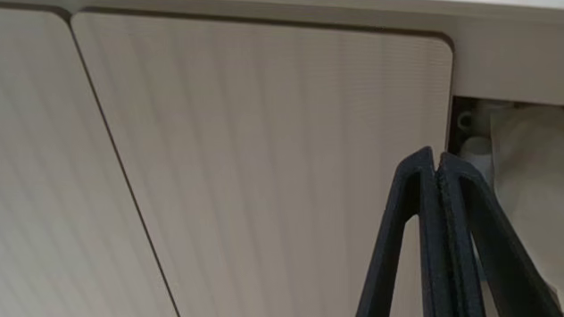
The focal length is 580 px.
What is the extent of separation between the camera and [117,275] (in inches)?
36.97

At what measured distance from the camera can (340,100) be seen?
24.43 inches

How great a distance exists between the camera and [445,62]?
21.97 inches

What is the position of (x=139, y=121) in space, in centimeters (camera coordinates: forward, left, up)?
(72.1, 16.0, 4.1)

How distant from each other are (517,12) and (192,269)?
1.900 ft

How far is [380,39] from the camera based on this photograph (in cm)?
56.4

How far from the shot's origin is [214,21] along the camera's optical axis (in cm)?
60.8

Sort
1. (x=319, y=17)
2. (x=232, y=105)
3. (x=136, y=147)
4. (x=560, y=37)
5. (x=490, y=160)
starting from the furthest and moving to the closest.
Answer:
(x=490, y=160) > (x=136, y=147) > (x=232, y=105) > (x=319, y=17) > (x=560, y=37)

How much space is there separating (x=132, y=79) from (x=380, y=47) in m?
0.28

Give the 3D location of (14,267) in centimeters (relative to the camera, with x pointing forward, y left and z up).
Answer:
(100.1, 41.5, -17.5)

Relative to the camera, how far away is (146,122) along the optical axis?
718 millimetres

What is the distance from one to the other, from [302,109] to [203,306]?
42.9 centimetres

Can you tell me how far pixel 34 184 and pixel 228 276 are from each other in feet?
0.94

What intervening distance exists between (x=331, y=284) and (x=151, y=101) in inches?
13.47

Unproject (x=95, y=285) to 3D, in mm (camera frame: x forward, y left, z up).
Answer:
(974, 287, -201)

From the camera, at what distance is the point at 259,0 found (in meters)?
0.58

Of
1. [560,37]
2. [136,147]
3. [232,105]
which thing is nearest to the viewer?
[560,37]

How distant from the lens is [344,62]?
592 mm

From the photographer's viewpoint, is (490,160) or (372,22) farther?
(490,160)

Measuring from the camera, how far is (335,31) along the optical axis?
573 mm

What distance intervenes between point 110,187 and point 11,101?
14.9cm

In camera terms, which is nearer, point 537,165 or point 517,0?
point 517,0

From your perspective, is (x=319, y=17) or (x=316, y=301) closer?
(x=319, y=17)
